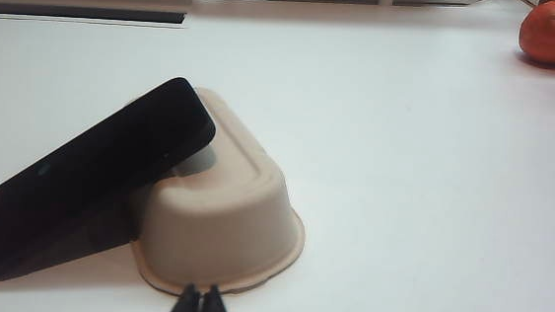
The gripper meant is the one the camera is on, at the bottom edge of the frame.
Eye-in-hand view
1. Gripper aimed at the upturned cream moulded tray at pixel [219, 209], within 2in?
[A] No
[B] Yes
[A]
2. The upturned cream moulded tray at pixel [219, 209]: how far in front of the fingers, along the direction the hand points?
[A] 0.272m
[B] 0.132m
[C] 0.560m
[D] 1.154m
[B]
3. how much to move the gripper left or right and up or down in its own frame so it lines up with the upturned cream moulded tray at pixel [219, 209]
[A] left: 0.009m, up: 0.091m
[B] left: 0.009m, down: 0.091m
[B]
